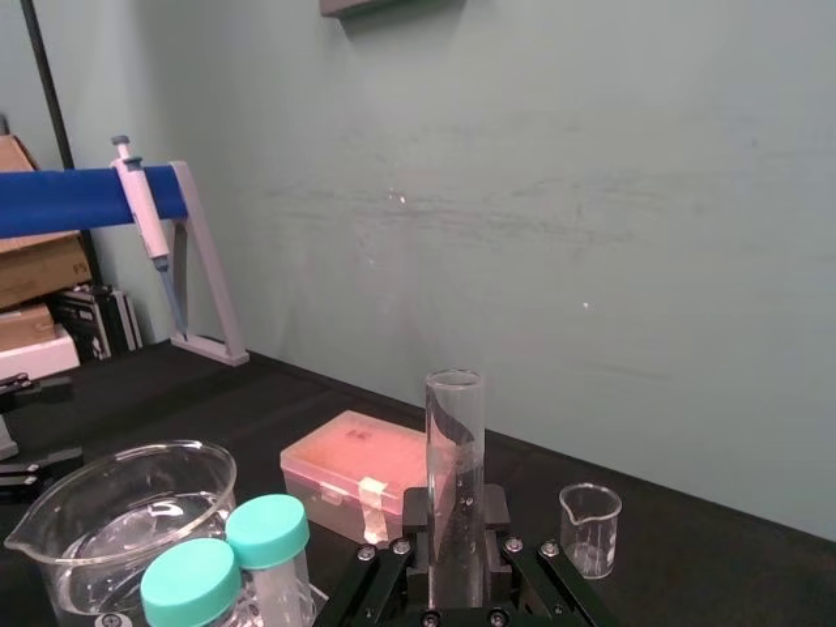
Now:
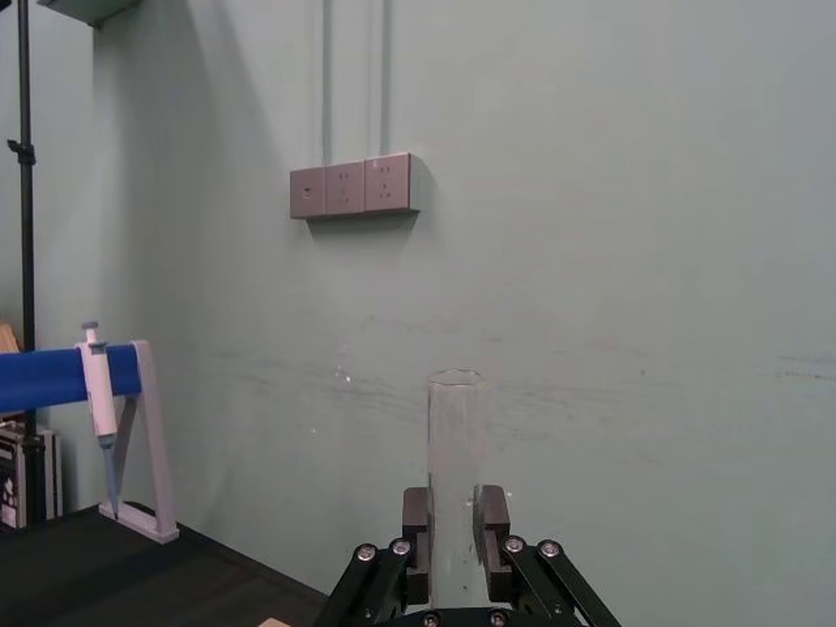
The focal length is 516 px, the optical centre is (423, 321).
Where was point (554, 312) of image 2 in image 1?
[642, 86]
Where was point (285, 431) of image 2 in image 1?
[342, 265]
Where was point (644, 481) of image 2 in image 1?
[745, 275]
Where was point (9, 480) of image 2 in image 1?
[95, 338]
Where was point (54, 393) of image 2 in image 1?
[98, 216]
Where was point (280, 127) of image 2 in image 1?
out of view
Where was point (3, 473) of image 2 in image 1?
[88, 334]
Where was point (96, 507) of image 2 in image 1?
[168, 340]
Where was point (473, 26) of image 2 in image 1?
out of view
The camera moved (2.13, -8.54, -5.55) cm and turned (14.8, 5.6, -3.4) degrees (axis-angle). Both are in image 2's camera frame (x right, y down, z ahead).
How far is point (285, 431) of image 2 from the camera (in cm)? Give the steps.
In image 1: (342, 265)
Lens distortion: small
Without the rotation = (342, 265) rotated by (-14.8, -5.6, 3.4) degrees = (288, 393)
Parallax in y = 393 - 431 = -38 px
Pixels from centre = 393 - 321 = 72 px
Depth = (focal length * move down - pixels from centre * move ahead) / parallax = (516 * (-8.54) - 72 * (-5.55)) / (-38) = (-4406.64 - (-399.6)) / (-38) = -4007.04 / (-38) = 105.4 cm
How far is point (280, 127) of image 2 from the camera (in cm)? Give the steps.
In image 1: out of view, so can't triangulate
Depth ≈ 100.6 cm
